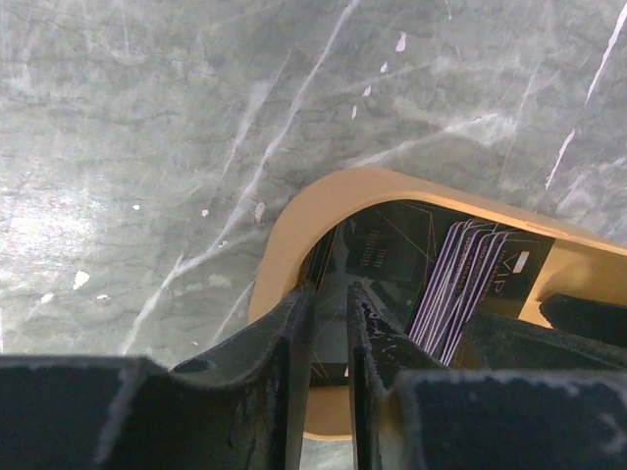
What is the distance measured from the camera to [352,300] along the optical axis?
11.9cm

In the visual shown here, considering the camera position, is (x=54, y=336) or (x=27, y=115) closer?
(x=27, y=115)

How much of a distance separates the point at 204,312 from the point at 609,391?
0.530 feet

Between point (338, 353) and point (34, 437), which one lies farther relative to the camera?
point (338, 353)

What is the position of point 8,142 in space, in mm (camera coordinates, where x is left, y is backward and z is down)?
(92, -135, -28)

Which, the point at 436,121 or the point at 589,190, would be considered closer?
the point at 436,121

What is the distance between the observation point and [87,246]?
15.4 centimetres

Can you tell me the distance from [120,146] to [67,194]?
0.024 m

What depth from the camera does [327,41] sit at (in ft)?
0.486

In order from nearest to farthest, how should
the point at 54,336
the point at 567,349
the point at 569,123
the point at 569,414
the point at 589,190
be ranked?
1. the point at 569,414
2. the point at 567,349
3. the point at 54,336
4. the point at 569,123
5. the point at 589,190

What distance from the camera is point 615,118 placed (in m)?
0.197

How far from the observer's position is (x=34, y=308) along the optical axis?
0.157 metres

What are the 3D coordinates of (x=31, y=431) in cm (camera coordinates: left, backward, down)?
(2.1, -3.2, 1.4)

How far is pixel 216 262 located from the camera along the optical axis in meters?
0.169

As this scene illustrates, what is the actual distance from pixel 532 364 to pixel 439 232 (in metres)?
0.059

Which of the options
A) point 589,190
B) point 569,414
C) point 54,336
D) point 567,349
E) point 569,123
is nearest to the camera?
point 569,414

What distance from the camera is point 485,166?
186 mm

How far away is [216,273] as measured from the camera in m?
0.171

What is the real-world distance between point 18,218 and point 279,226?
8.5cm

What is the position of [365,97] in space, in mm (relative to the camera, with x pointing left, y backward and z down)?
(-20, -160, -52)

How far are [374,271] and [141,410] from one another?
0.136 metres

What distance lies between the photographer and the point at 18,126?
0.134 metres

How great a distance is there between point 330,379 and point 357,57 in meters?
0.129
